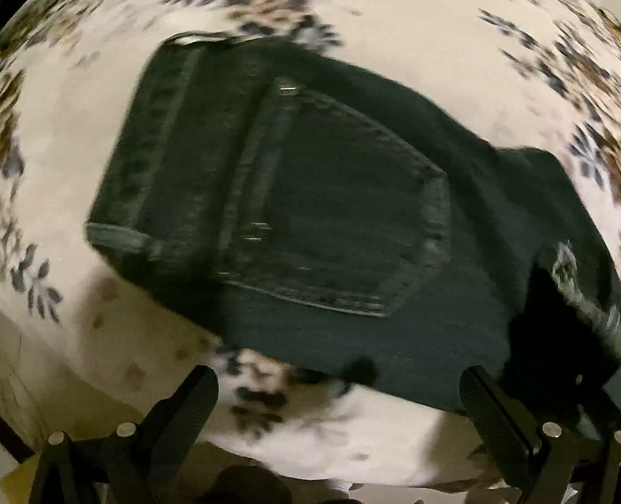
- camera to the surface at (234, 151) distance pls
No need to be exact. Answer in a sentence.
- The camera sees the surface at (234, 151) at a depth of 14 cm.
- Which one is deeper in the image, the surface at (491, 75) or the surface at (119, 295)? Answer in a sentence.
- Comparing the surface at (491, 75) and the surface at (119, 295), the more distant object is the surface at (491, 75).
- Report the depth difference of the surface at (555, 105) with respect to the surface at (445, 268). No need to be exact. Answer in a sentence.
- The surface at (555, 105) is farther from the camera than the surface at (445, 268) by 4 cm.
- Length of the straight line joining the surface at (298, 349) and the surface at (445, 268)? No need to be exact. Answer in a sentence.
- The vector from the surface at (298, 349) to the surface at (445, 268) has a length of 9 cm.
